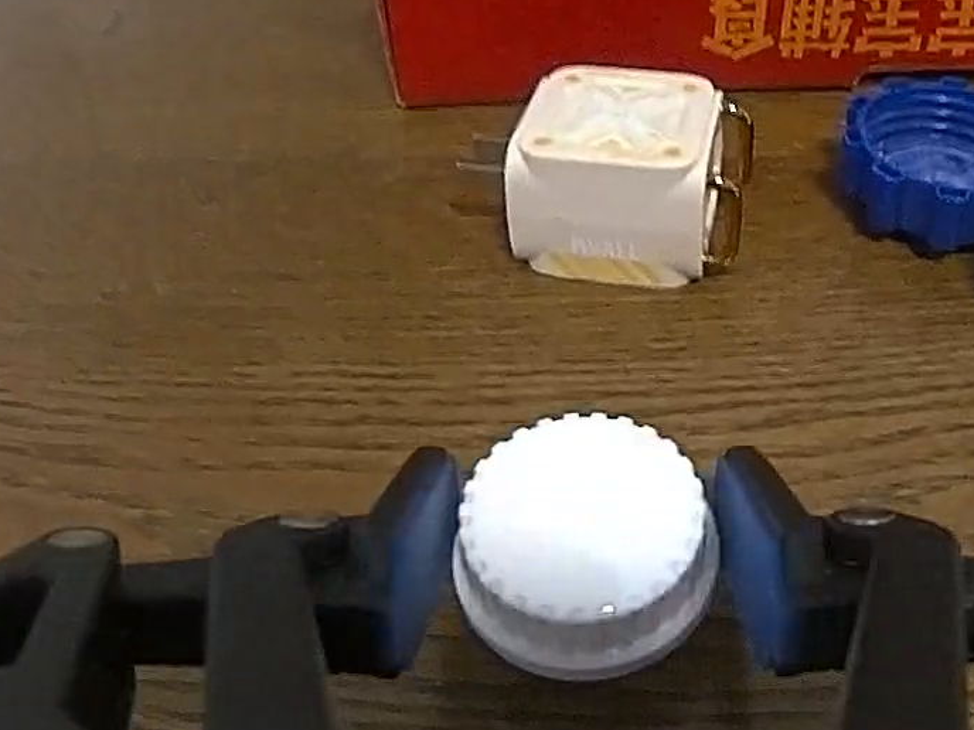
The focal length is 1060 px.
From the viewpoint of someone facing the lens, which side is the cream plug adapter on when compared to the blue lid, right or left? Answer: right
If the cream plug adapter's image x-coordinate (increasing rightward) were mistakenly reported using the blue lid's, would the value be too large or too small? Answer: too large
